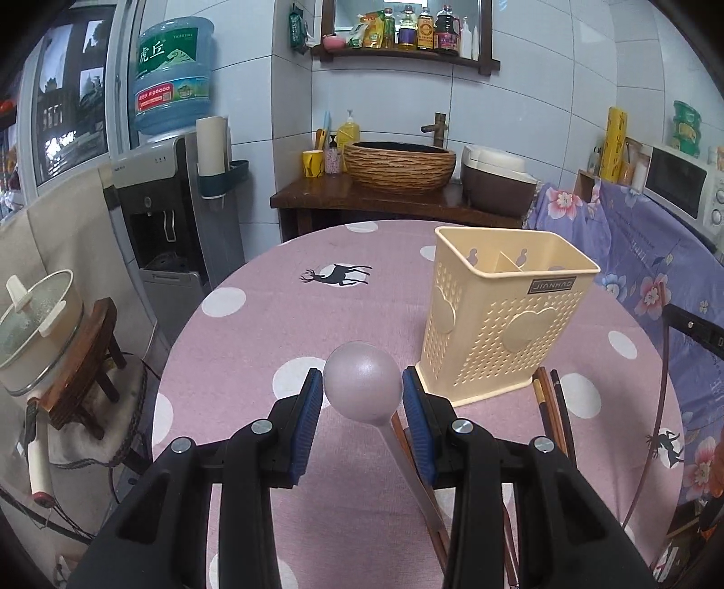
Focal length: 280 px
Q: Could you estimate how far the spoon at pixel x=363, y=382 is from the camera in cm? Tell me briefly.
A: I'd estimate 11.6cm.
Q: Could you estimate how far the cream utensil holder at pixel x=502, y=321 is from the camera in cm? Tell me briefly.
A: I'd estimate 18.2cm.
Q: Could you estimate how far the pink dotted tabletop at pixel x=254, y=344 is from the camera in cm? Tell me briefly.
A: I'd estimate 31.0cm.
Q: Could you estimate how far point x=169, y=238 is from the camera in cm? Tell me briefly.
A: I'd estimate 69.3cm.
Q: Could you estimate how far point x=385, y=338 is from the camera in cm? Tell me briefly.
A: I'd estimate 32.6cm.
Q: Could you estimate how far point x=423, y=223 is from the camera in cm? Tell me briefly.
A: I'd estimate 62.6cm.
